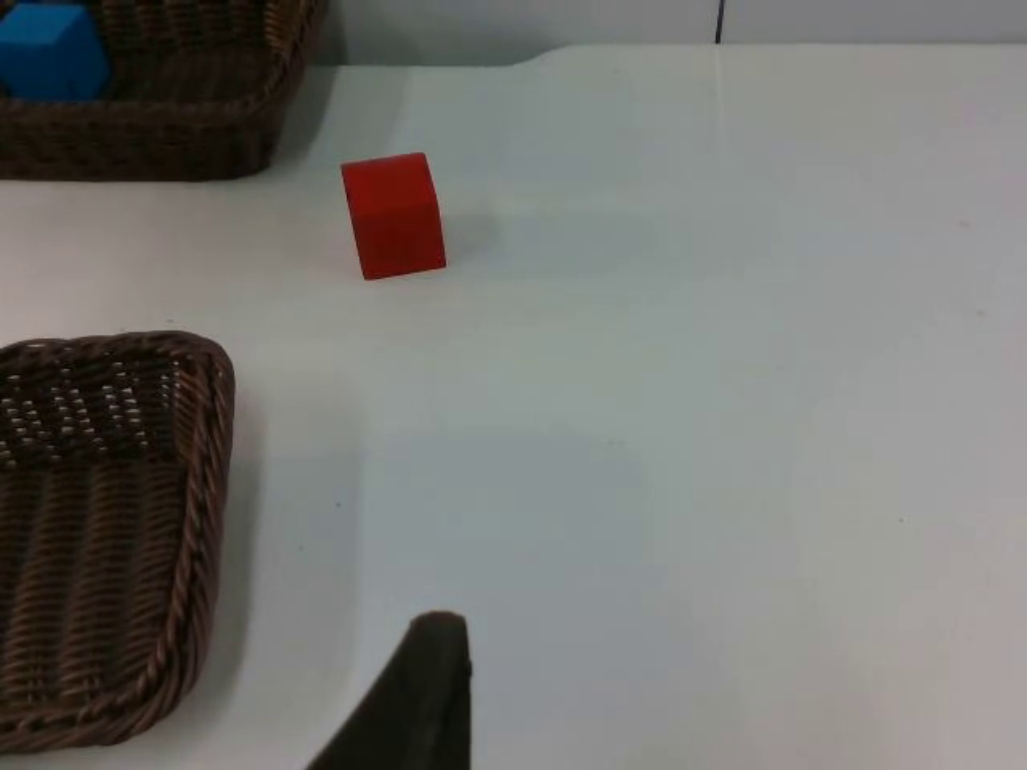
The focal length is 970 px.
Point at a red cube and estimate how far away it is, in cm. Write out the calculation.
Location: (393, 217)
Edge pixels: (384, 158), (405, 275)
Apparent size = √((405 - 384)² + (275 - 158)²) = 119 px
Actual size ≈ 6.6 cm
Depth = focal length · actual size / apparent size = 970 · 6.6 / 119 = 53.8 cm
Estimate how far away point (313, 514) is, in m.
0.464
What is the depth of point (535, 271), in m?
0.567
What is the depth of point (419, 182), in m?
0.539
